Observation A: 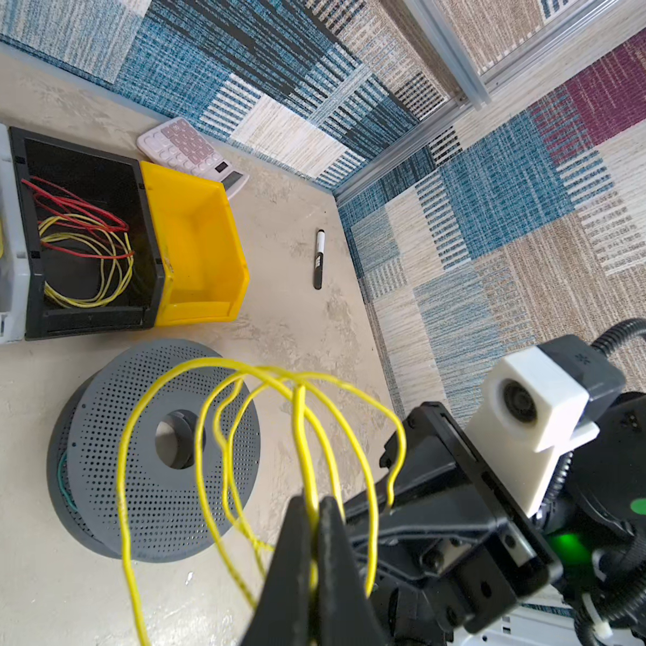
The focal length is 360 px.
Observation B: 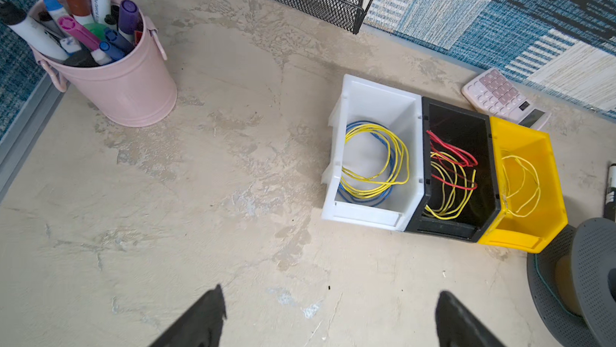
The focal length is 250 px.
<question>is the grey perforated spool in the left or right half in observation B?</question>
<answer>Right</answer>
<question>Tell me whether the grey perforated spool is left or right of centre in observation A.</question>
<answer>Left</answer>
